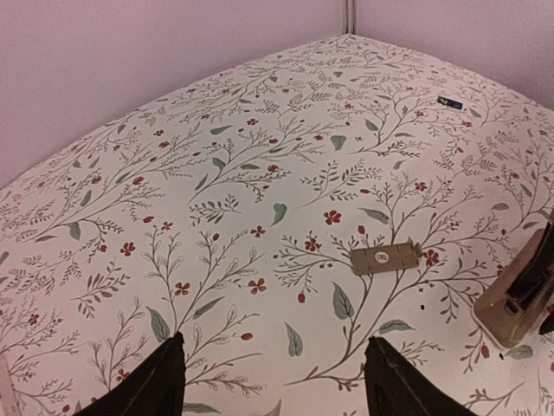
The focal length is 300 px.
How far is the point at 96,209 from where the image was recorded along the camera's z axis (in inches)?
12.11

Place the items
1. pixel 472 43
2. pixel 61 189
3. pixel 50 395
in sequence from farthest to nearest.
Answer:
pixel 472 43
pixel 61 189
pixel 50 395

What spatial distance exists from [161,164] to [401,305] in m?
0.309

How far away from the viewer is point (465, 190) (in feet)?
0.883

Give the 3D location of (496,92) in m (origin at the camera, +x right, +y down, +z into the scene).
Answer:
(0.432, -0.217, 0.434)

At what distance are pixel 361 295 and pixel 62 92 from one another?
1.754ft

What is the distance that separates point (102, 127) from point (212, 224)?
348mm

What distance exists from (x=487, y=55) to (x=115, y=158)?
764mm

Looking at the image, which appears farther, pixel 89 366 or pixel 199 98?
pixel 199 98

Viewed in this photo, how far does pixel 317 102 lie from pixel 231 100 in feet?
0.450

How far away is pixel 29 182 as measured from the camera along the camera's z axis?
1.232 ft

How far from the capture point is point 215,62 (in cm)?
56.1

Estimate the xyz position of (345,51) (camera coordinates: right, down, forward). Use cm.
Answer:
(16.1, -34.3, 59.2)

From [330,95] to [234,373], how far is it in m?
0.401

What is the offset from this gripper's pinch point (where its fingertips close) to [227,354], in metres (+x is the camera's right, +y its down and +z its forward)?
(-0.033, 0.054, 0.093)

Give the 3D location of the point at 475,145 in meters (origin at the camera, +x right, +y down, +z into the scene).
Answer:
(0.265, -0.077, 0.322)

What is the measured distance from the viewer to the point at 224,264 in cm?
24.0

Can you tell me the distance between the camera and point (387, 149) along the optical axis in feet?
1.070

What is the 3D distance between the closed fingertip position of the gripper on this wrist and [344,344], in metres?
0.111

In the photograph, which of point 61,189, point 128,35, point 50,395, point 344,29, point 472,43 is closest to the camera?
point 50,395

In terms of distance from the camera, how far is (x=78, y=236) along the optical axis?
0.279 m

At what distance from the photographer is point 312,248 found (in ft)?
0.798

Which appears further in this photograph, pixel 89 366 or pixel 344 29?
pixel 344 29

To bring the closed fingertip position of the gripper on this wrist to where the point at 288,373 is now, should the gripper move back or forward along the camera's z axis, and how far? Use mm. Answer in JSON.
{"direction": "forward", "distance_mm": 80}

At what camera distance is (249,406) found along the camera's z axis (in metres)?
0.160

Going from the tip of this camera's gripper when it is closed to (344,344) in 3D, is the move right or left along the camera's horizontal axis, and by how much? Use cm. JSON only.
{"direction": "right", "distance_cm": 4.8}

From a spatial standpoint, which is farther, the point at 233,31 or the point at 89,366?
the point at 233,31
